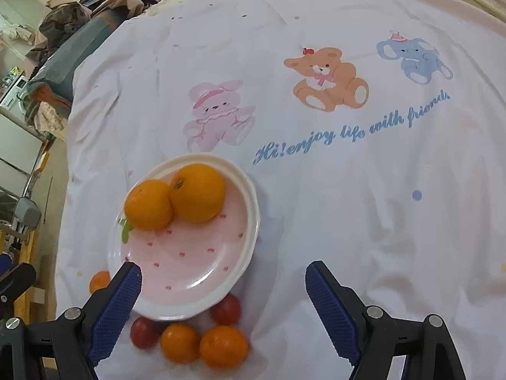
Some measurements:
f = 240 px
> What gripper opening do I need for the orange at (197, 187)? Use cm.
5.8
